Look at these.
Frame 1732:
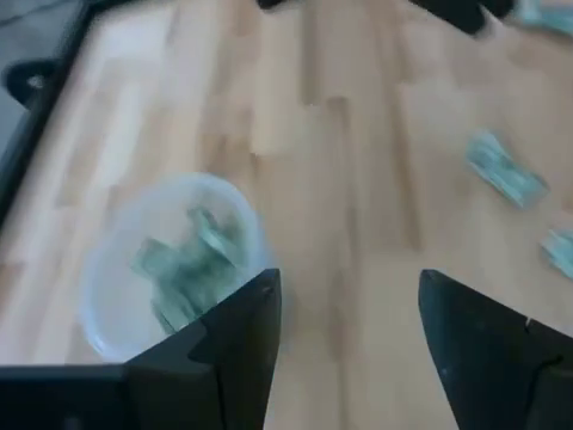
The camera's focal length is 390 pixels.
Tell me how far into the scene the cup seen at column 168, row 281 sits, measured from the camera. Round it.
Approx. 9 in
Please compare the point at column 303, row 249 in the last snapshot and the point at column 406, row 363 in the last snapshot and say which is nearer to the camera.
The point at column 406, row 363 in the last snapshot
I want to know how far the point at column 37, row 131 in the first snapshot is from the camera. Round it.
Approx. 18 in
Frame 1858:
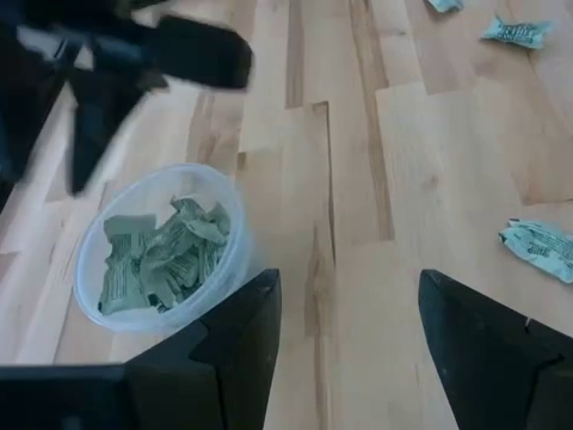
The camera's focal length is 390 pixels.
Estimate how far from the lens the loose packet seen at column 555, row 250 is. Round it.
Approx. 9 in
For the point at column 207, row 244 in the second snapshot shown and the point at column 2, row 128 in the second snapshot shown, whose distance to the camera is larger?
The point at column 207, row 244 in the second snapshot shown
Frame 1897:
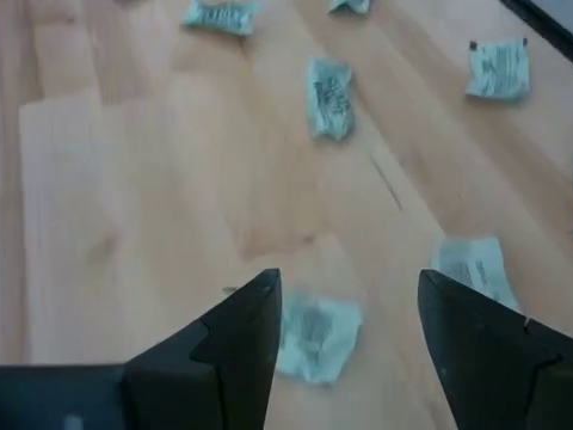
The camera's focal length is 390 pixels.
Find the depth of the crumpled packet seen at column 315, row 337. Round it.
Approx. 6 in
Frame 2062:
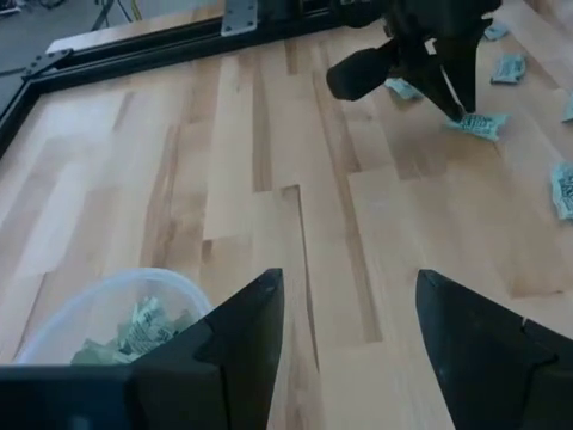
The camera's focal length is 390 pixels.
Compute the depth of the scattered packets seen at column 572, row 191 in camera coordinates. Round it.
Approx. 11 in
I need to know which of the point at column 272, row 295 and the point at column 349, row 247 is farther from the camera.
The point at column 349, row 247
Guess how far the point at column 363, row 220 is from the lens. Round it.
Approx. 12 in
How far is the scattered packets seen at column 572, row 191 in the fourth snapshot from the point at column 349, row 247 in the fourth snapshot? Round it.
Approx. 7 in
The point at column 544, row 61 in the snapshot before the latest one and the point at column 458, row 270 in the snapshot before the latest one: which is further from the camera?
The point at column 544, row 61 in the snapshot before the latest one
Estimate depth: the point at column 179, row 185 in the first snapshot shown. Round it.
Approx. 9 in
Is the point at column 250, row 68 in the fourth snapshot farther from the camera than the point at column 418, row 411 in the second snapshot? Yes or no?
Yes
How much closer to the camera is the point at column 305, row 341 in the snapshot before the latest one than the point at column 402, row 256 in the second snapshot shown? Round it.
4 in
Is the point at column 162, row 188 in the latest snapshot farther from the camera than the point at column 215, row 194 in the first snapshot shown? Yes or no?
Yes
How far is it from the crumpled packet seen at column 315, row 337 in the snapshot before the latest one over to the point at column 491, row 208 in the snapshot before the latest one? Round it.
Approx. 4 in
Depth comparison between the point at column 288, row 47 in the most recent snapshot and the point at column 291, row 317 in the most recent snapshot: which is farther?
The point at column 288, row 47 in the most recent snapshot
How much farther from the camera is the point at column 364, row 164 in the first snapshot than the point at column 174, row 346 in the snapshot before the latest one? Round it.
9 in
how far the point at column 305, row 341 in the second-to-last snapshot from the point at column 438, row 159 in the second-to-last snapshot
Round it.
Approx. 4 in
